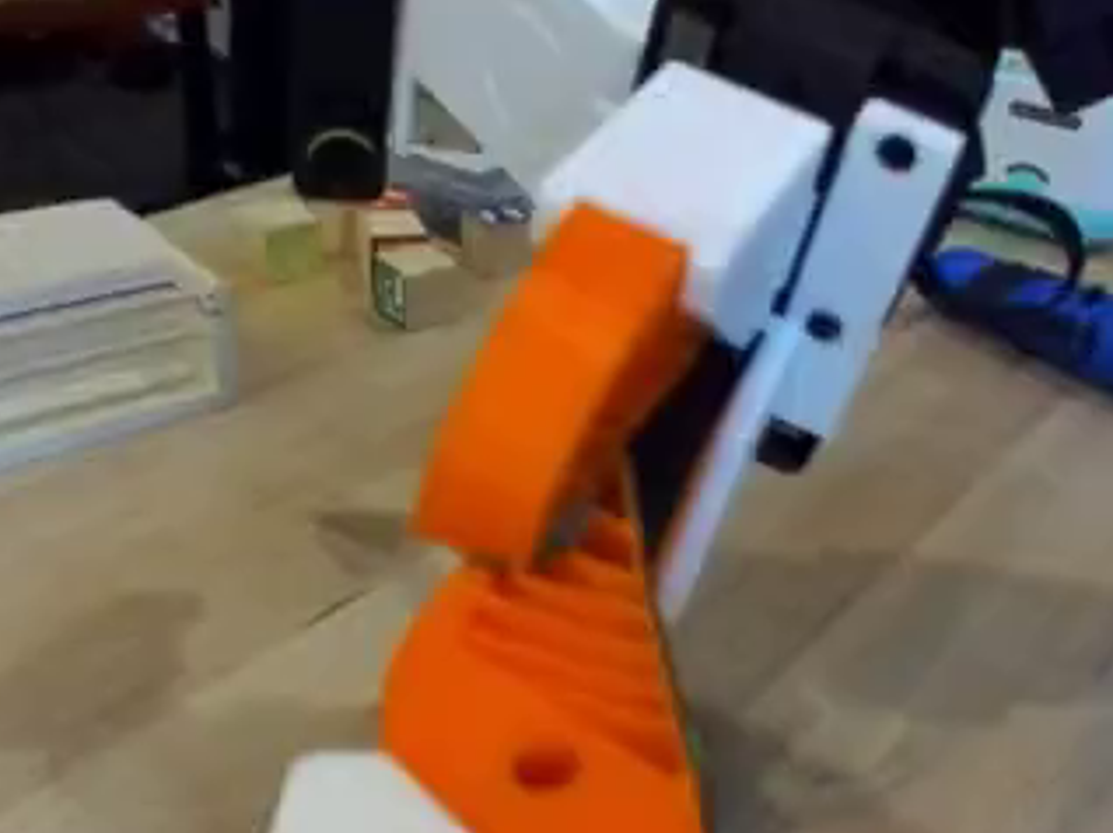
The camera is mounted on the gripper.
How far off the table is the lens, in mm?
282 millimetres

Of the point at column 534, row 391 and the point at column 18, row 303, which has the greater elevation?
The point at column 534, row 391

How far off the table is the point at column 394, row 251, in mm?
31 millimetres

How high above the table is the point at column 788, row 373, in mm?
159 millimetres

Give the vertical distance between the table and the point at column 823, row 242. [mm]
191 millimetres

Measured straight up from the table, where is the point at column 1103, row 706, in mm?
0 millimetres

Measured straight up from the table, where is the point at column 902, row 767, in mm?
0 millimetres

